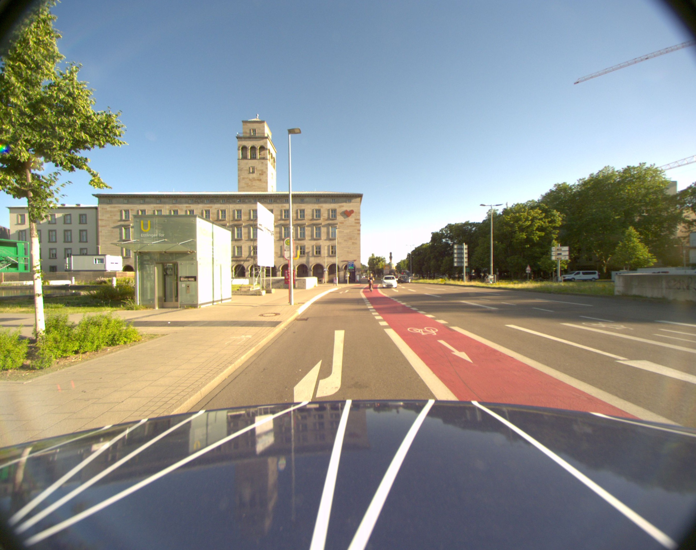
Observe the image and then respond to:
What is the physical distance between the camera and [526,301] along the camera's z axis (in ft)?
42.0

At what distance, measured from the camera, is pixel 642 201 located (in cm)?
5111

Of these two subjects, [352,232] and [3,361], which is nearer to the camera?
[3,361]

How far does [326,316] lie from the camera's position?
10237mm

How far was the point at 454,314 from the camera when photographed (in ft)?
32.1

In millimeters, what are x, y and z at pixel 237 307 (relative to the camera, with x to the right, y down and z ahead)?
(-5598, 1500, 12246)

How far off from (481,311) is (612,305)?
5.85 meters

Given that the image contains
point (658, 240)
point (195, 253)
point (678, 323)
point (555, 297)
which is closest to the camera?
point (678, 323)

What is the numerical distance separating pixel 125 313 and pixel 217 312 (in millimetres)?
3881

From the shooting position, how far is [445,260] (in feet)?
240

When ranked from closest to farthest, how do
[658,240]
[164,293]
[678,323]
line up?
1. [678,323]
2. [164,293]
3. [658,240]

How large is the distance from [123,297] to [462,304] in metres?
18.7

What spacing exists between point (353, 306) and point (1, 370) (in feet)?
36.6

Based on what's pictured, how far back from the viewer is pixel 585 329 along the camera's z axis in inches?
268

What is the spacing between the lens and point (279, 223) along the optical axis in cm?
5543

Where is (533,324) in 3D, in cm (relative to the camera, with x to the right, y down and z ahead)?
(572, 146, 760)

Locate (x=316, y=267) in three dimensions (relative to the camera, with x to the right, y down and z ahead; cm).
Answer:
(-795, -260, 5918)

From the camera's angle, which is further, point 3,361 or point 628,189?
point 628,189

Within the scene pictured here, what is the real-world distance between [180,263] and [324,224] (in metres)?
46.1

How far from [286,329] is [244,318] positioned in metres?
2.24

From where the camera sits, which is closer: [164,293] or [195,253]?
[195,253]

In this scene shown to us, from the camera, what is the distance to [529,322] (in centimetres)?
788

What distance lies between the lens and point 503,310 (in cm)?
1037
